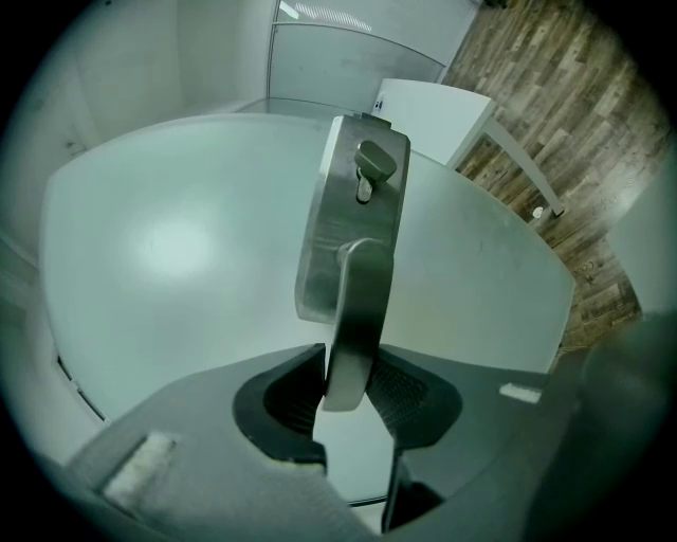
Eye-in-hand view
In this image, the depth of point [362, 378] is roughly ninety-five millimetres.
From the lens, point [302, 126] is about one thousand ninety-six millimetres away.
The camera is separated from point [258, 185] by six hundred forty-nine millimetres.
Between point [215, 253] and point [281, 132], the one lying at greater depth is point [281, 132].
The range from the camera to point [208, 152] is seven hundred one millimetres.
